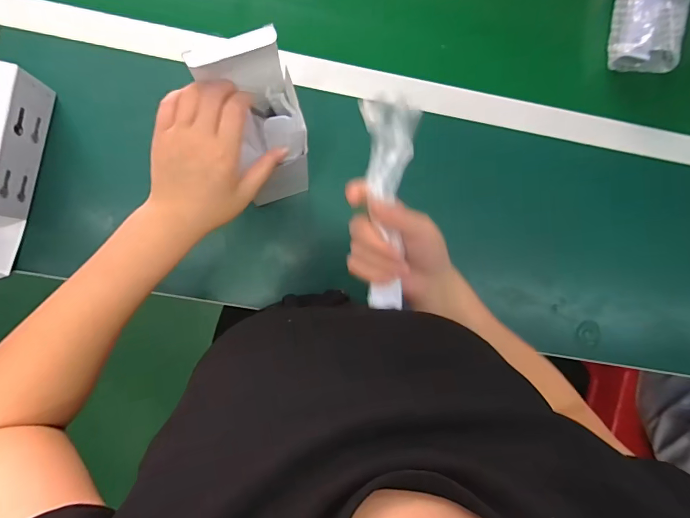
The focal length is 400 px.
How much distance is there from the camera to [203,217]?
31.2 centimetres

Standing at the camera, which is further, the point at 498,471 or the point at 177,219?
the point at 177,219

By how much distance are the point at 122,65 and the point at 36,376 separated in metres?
0.42

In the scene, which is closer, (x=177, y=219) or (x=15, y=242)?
(x=177, y=219)

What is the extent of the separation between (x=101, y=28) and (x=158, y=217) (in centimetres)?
38.2

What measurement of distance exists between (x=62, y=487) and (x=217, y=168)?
8.43 inches

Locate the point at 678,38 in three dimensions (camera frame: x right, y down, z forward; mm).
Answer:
(433, -286, 523)

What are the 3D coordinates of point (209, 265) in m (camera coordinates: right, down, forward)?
(-0.169, 0.008, 0.503)

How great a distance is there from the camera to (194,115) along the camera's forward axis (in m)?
0.30

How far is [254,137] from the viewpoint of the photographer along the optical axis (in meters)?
0.36

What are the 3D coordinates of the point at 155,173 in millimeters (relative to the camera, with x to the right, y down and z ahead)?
(-145, -65, 307)

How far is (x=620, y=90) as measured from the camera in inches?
23.79

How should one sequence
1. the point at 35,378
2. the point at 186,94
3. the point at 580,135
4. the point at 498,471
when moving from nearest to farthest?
the point at 498,471 < the point at 35,378 < the point at 186,94 < the point at 580,135

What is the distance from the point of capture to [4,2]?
49.3 cm

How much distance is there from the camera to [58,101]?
0.50m

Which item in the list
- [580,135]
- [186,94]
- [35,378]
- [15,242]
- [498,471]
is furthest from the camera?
[580,135]

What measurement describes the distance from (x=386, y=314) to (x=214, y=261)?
294 mm

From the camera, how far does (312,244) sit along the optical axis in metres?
0.52

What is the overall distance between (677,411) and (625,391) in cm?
9.5

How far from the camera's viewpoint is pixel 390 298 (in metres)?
0.31

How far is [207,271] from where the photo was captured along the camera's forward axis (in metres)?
0.50

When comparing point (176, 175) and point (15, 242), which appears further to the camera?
point (15, 242)

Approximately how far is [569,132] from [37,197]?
71.8 centimetres
